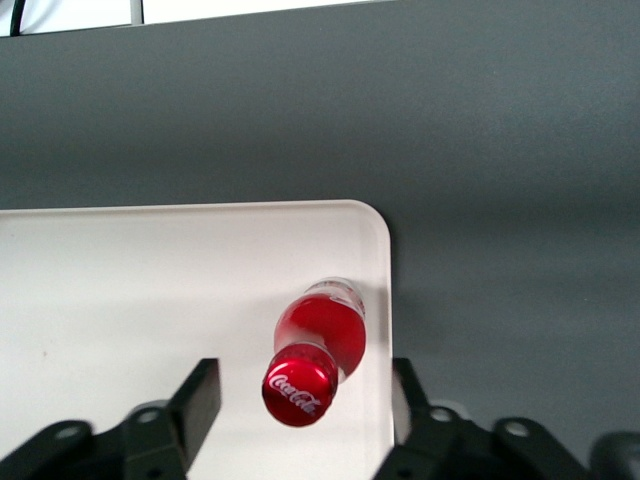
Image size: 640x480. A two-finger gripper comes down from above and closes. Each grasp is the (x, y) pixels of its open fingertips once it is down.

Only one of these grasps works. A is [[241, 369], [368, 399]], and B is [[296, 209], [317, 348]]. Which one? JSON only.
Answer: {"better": "A", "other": "finger_hits_object"}

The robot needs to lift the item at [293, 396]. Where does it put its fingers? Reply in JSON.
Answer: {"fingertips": [[254, 346], [360, 384]]}

